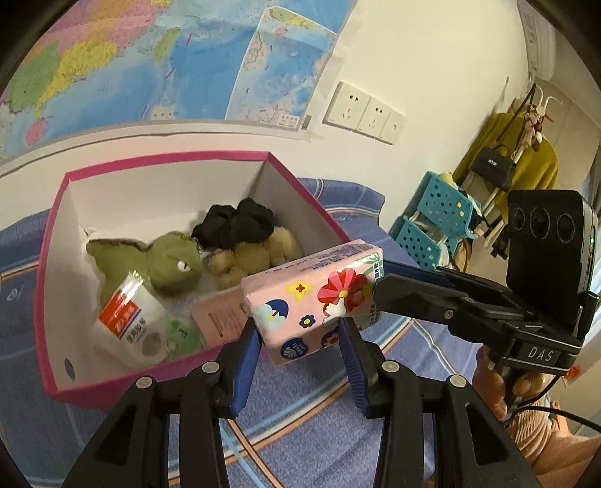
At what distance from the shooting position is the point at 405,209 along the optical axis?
0.85 m

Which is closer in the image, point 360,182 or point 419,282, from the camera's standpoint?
point 419,282

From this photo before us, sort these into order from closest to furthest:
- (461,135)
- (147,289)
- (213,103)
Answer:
(147,289), (213,103), (461,135)

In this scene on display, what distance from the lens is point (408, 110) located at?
0.43 m

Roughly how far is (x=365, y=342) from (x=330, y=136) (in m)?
0.41

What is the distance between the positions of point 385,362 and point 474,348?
44.3 centimetres

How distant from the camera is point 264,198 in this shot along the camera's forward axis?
346 millimetres

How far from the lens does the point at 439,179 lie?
701 mm

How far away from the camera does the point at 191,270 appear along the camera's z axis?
216 mm

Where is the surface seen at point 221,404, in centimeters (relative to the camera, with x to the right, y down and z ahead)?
(-2.6, 4.5, 6.1)

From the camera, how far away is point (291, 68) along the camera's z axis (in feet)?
0.81

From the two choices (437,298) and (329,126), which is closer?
(437,298)

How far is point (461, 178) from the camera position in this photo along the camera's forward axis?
2.968ft

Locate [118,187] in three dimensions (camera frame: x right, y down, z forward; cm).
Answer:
(-22.7, -9.5, 21.0)

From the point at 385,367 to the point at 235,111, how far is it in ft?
1.10

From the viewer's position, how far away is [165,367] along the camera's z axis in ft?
0.34

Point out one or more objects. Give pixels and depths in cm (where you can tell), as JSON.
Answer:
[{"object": "pink flowered tissue pack", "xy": [311, 296], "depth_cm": 10.7}, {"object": "green plush", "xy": [169, 262], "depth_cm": 19.7}, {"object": "pink box", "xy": [112, 390]}, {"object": "red label", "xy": [118, 312], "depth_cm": 15.7}, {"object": "tan plush", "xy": [255, 255], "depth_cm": 27.7}]

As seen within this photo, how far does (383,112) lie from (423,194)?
1.606 feet
